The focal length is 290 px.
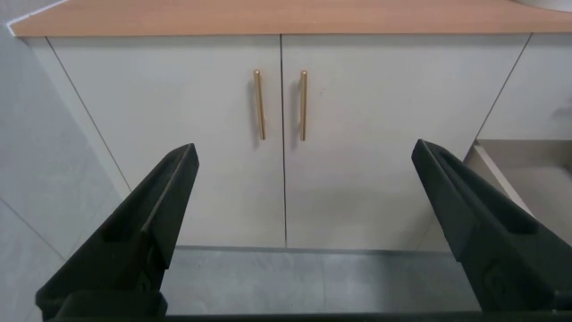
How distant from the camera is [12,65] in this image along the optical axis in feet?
1.337

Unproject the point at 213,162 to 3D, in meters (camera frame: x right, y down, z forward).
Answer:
(-0.153, -0.006, 0.604)

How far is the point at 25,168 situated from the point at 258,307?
634 mm

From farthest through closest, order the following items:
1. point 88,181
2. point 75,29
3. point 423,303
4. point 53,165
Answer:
point 423,303, point 88,181, point 53,165, point 75,29

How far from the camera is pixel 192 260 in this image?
88.8 centimetres

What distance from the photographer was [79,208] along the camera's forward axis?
57.2cm

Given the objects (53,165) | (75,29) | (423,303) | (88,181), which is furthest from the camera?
(423,303)

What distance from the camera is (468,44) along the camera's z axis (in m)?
0.436

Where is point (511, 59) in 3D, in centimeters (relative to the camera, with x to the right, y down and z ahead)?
(36.1, -17.0, 45.3)

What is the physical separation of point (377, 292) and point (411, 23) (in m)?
0.724

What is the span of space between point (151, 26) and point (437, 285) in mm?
963

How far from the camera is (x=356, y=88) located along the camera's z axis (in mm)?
488

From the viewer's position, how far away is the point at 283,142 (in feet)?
1.867

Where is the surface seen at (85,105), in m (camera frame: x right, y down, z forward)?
(-0.363, -0.107, 0.513)

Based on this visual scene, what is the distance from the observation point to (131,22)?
0.410 meters

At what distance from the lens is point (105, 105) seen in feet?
1.678

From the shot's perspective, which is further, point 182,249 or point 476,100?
point 182,249

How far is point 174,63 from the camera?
0.455m

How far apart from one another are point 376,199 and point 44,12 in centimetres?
71.0

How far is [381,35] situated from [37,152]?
1.888 ft

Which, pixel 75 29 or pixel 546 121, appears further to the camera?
pixel 546 121

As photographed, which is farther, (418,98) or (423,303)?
(423,303)

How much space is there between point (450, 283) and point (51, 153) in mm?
1045
